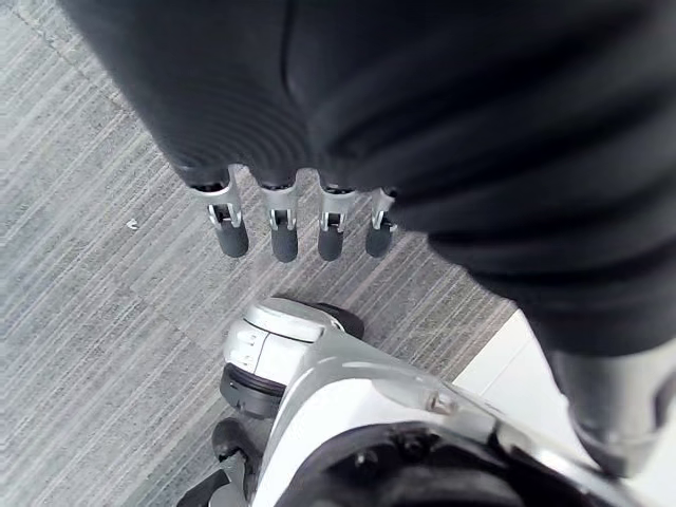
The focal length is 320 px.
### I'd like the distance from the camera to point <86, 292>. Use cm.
48.9 cm

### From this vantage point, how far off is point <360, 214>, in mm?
546 mm

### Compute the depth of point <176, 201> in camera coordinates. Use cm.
49.8 cm

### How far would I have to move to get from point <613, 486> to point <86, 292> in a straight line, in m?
0.624 m

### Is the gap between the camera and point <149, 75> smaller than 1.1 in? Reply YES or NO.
NO

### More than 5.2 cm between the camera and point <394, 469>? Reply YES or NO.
YES

